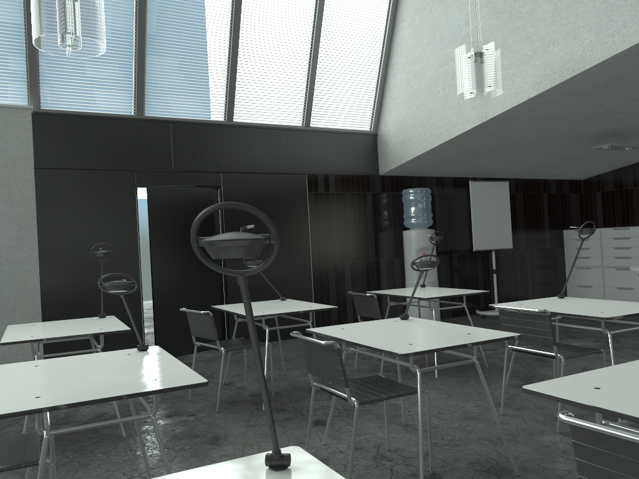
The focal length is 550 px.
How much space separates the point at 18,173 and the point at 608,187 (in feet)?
26.9

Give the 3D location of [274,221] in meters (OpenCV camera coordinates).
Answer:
(-0.53, -0.22, 6.54)

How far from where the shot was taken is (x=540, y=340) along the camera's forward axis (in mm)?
3217

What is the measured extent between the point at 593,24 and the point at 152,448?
180 inches

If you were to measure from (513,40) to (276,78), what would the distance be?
264 centimetres

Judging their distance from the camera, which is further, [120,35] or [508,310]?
[120,35]

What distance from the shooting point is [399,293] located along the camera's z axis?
489 centimetres

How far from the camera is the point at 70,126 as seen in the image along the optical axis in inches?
218

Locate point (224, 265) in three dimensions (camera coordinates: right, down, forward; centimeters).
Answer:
(-108, 29, 626)

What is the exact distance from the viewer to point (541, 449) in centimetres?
290

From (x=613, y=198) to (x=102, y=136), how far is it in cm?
748

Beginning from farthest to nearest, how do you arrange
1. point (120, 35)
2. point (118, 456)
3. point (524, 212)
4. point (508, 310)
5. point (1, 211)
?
1. point (524, 212)
2. point (120, 35)
3. point (1, 211)
4. point (508, 310)
5. point (118, 456)

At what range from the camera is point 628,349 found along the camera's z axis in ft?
17.0

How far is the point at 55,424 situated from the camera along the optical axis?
3700 millimetres

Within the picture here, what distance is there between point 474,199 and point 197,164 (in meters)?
3.73

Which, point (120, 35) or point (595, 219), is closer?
point (120, 35)

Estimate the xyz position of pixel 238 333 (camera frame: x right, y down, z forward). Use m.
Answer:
(-0.92, 1.08, 6.30)

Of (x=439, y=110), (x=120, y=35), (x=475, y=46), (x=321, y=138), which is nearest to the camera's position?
(x=475, y=46)

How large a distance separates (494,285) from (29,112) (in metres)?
5.96

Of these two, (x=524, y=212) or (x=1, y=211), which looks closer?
(x=1, y=211)

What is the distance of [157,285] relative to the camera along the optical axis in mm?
5666

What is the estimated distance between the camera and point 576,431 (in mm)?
1333

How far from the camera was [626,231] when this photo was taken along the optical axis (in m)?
7.89
